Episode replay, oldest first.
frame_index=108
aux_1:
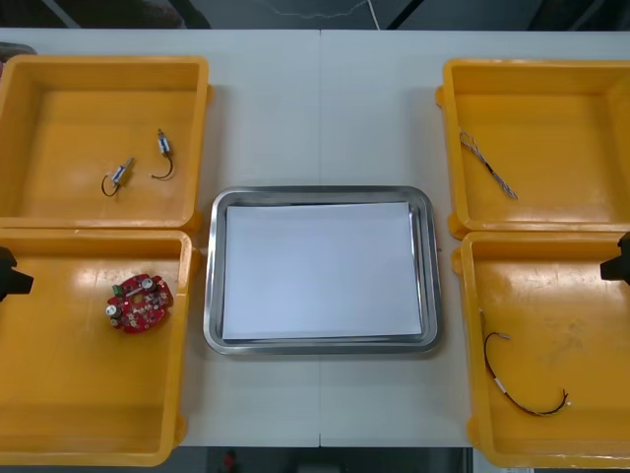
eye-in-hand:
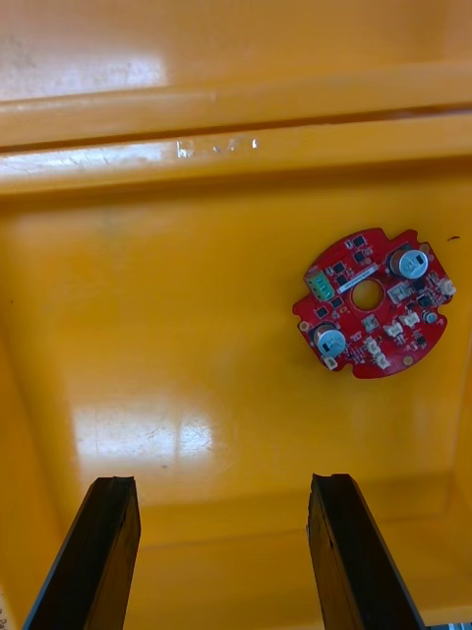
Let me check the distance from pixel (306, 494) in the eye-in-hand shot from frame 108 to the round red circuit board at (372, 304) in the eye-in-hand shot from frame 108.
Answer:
15.6 cm.
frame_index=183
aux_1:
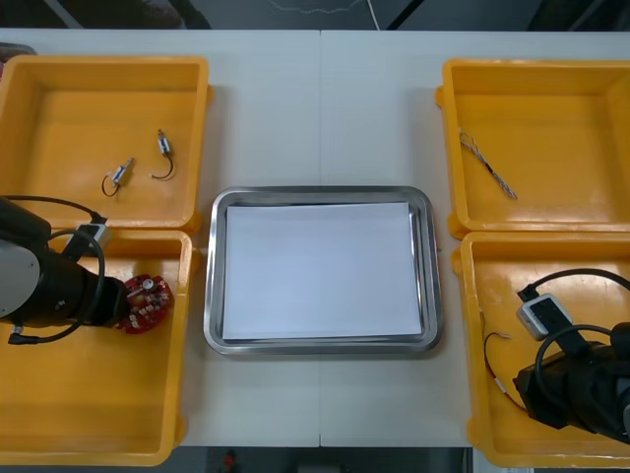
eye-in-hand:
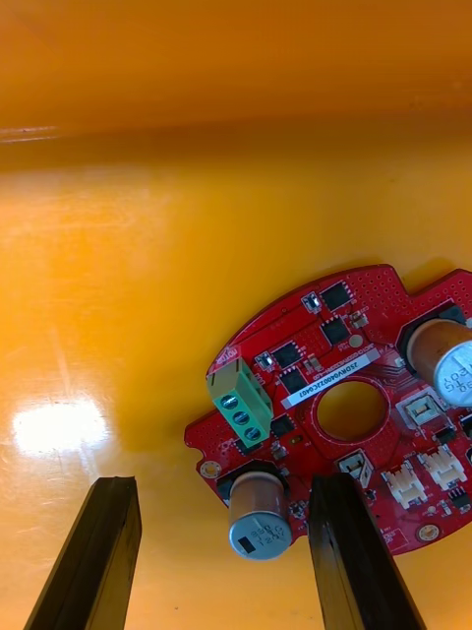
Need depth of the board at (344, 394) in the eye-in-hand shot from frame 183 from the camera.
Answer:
10.5 cm.
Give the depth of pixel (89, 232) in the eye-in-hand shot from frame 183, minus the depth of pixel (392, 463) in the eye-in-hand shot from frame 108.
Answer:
-20.0 cm.
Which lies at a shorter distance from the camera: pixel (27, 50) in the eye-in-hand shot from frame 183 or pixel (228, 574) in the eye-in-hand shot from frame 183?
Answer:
Pixel (27, 50) in the eye-in-hand shot from frame 183.
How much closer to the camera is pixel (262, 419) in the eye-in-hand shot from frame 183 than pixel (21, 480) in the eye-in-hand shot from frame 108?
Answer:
15.9 cm.
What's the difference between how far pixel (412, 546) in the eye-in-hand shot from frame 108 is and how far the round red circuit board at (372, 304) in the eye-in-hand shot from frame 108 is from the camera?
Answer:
4.7 cm.
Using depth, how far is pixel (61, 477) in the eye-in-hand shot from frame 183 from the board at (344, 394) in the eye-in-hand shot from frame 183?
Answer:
8.7 cm.
